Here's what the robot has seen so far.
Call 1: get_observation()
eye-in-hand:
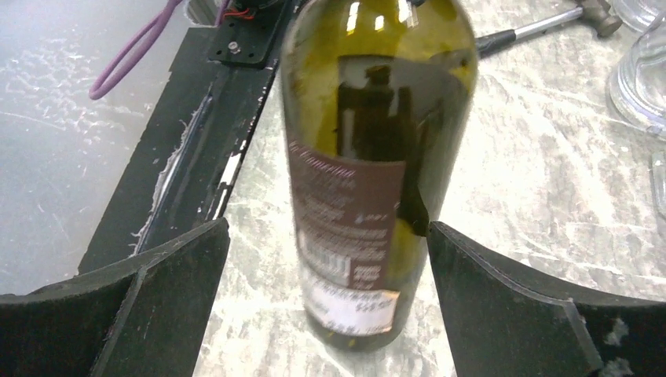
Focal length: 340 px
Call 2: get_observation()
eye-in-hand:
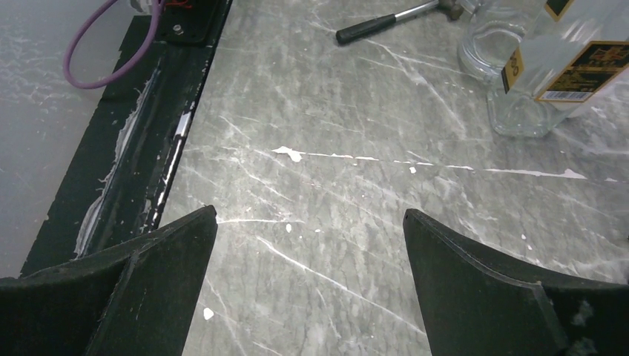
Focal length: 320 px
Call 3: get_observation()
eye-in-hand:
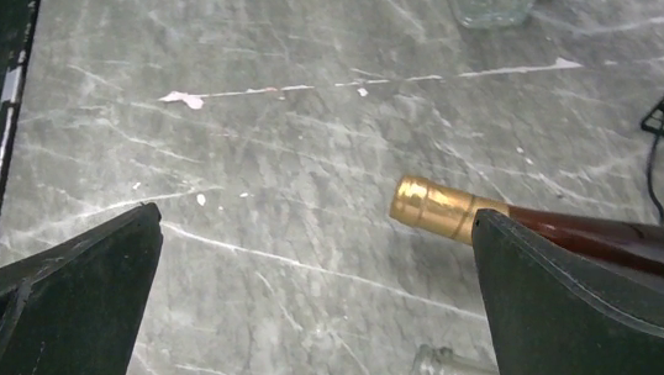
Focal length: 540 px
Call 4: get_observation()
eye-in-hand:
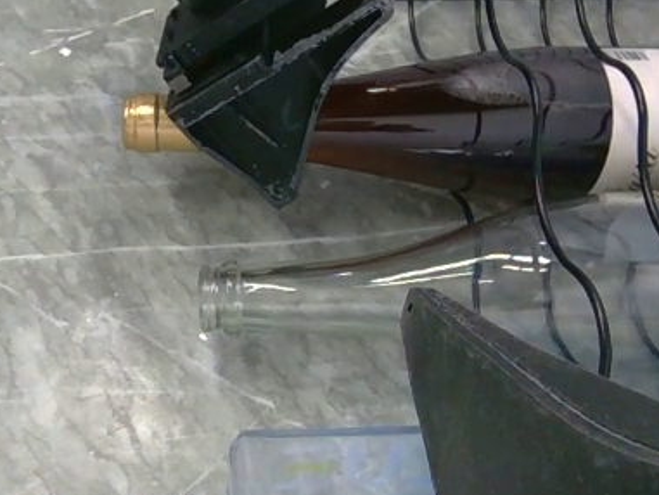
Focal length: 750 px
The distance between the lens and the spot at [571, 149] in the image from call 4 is 35.5 cm.
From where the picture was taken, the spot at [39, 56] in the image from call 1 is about 43.7 cm away.
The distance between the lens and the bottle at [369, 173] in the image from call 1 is 11.8 cm.
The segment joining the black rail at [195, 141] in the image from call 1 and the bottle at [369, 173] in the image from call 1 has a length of 27.9 cm.
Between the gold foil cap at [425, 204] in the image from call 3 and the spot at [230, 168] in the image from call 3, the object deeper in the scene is the spot at [230, 168] in the image from call 3.
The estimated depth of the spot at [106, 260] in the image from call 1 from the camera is 31.0 cm.
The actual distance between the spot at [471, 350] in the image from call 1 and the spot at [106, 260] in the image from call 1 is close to 32.9 cm.
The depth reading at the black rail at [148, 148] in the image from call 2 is 36.4 cm.
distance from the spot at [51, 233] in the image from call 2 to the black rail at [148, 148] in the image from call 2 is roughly 12.6 cm
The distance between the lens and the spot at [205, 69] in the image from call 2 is 40.8 cm.
